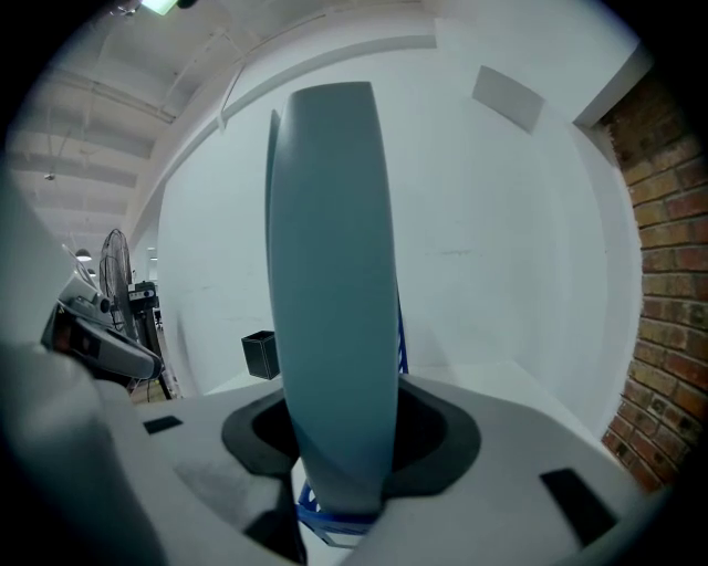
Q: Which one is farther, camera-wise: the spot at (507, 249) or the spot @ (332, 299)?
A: The spot at (507, 249).
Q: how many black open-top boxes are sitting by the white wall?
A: There is one black box by the wall.
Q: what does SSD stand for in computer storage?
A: Solid-state drive
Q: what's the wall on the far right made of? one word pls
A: Brick
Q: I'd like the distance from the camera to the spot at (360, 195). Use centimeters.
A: 6 centimeters.
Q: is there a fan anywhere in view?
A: Yes, there's a fan over on the left side.
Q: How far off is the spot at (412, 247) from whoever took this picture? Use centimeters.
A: 41 centimeters.
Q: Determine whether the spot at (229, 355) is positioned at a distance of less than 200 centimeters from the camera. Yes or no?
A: Yes.
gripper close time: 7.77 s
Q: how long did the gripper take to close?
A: The gripper took 7.77 s to close.
